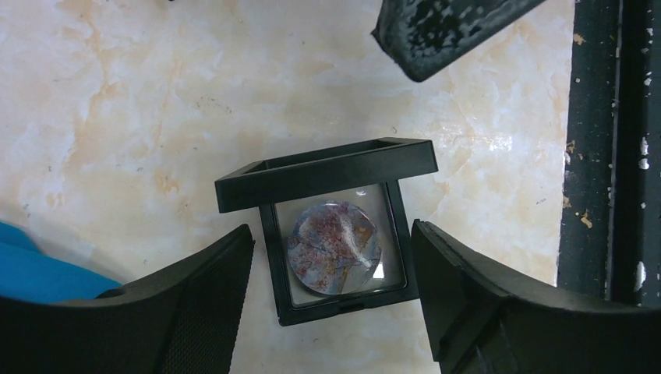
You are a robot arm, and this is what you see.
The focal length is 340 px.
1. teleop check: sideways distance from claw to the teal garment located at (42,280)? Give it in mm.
Left by 127 millimetres.
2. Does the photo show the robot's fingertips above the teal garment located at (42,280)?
Yes.
